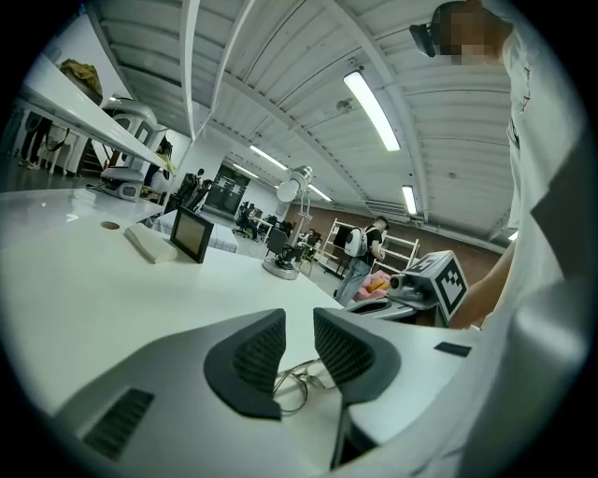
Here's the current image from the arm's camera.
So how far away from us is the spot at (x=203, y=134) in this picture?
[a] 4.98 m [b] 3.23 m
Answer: [b] 3.23 m
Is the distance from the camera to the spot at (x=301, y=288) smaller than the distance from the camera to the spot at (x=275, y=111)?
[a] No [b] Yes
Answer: [b] Yes
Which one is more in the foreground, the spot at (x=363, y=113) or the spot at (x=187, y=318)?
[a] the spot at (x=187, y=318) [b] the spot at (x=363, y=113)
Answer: [a] the spot at (x=187, y=318)
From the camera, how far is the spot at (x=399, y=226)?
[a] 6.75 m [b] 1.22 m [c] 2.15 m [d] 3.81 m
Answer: [d] 3.81 m
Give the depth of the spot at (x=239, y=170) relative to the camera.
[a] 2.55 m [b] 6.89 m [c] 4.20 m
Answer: [c] 4.20 m
